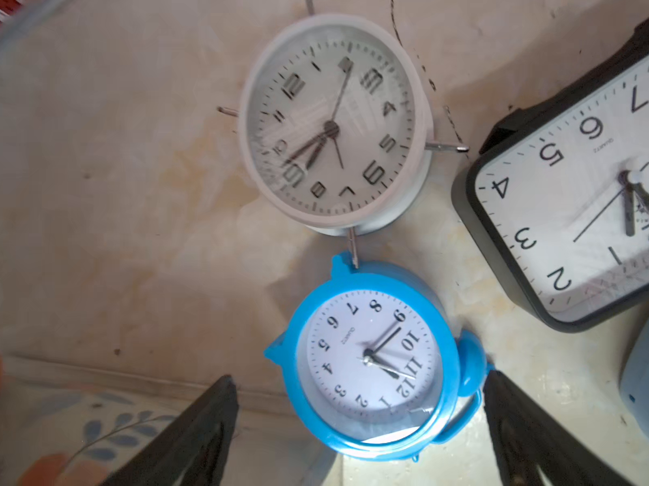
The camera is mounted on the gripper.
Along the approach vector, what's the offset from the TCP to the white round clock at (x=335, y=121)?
10.3 cm in the pointing direction.
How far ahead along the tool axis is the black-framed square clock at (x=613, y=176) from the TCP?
Approximately 7.7 cm.
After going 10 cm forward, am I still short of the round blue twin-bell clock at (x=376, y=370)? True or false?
False.
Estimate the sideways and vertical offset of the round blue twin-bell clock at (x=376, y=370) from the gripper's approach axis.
To line the gripper up with the round blue twin-bell clock at (x=376, y=370) in its own frame, it should move 1.2 cm to the right and 5.7 cm down.
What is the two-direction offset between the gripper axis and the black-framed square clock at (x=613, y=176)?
The alignment correction needed for the black-framed square clock at (x=613, y=176) in gripper coordinates is 13.1 cm to the right and 5.2 cm up.
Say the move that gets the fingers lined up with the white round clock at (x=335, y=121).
Move 1.3 cm to the left and 7.4 cm up to align with the white round clock at (x=335, y=121).
